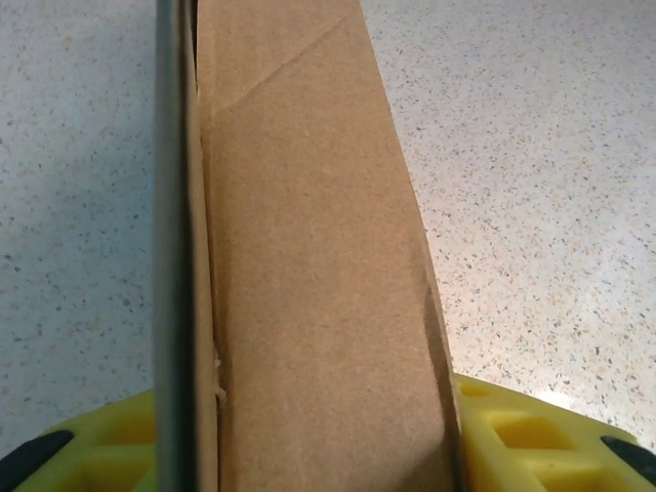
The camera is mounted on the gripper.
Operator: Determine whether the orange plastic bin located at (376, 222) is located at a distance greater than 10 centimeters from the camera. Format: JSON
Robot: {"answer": null}
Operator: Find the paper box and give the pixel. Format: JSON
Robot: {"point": [319, 257]}
